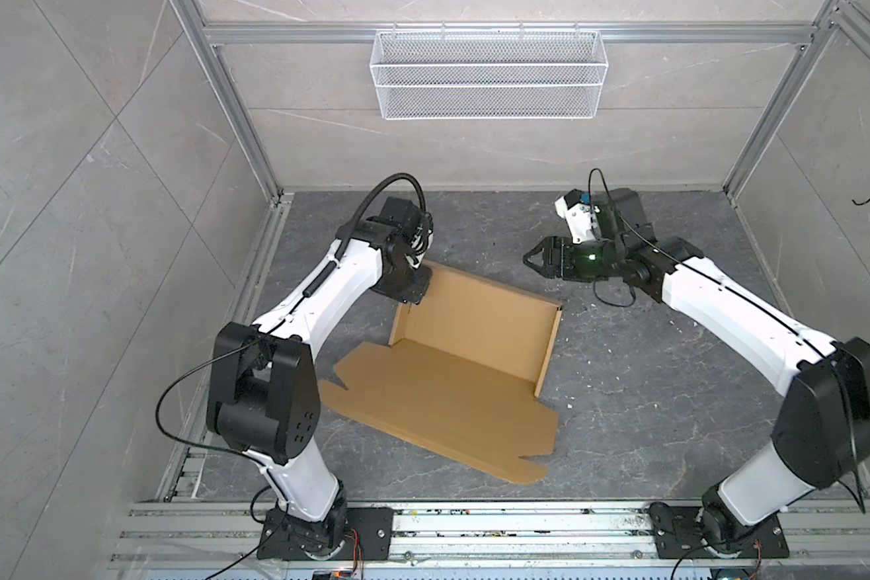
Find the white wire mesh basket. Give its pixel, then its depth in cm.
(416, 73), 91.9 cm
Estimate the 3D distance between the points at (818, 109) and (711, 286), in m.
0.667
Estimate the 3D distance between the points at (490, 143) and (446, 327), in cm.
47.1
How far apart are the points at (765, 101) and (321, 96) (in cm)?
99.4
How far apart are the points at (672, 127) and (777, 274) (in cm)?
42.0
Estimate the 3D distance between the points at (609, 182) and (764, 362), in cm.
81.7
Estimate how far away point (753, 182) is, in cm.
122.0
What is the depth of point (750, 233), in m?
1.221
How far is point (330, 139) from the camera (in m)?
1.146
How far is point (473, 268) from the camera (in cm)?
108.6
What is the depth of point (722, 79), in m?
1.042
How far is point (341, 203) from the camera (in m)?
1.211
